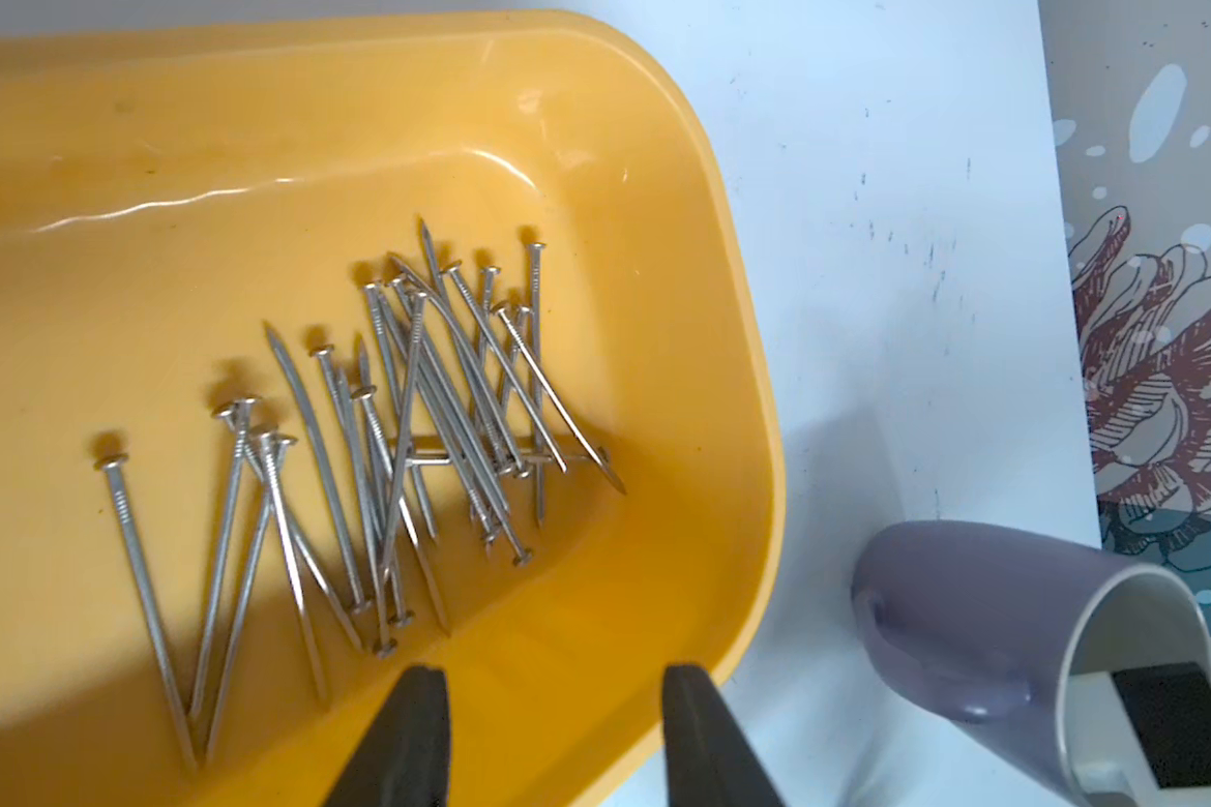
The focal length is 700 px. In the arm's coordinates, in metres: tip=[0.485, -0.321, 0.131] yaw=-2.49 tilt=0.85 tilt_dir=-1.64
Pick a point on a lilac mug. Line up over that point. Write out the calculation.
Lilac mug: at (968, 627)
Where the gripper would land: (314, 553)
Offset right in the picture ≈ 0.226 m
Offset up in the picture ≈ -0.044 m
Picture right, in the arm's axes = (cos(yaw), sin(yaw)) = (cos(-2.49), sin(-2.49)) = (-0.795, -0.606)
Picture up, in the arm's axes = (-sin(yaw), cos(yaw)) = (0.606, -0.795)
Move = offset right × picture right + offset up × picture up = 0.226 × (-0.795, -0.606) + (-0.044) × (0.606, -0.795) = (-0.206, -0.102) m
Goal = tip + move = (0.485, -0.321) + (-0.206, -0.102) = (0.279, -0.423) m
Distance to move = √((-0.206)² + (-0.102)²) = 0.230 m
Already lined up (within 0.02 m)? 0.230 ≥ 0.02, so no
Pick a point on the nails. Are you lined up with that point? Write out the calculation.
Nails: at (403, 445)
Where the gripper would land: (314, 553)
Offset right in the picture ≈ 0.022 m
Offset up in the picture ≈ 0.025 m
Picture right, in the arm's axes = (cos(yaw), sin(yaw)) = (cos(-2.49), sin(-2.49)) = (-0.795, -0.606)
Picture up, in the arm's axes = (-sin(yaw), cos(yaw)) = (0.606, -0.795)
Move = offset right × picture right + offset up × picture up = 0.022 × (-0.795, -0.606) + 0.025 × (0.606, -0.795) = (-0.002, -0.033) m
Goal = tip + move = (0.485, -0.321) + (-0.002, -0.033) = (0.483, -0.354) m
Distance to move = √((-0.002)² + (-0.033)²) = 0.033 m
Lined up (within 0.02 m)? 0.033 ≥ 0.02, so no
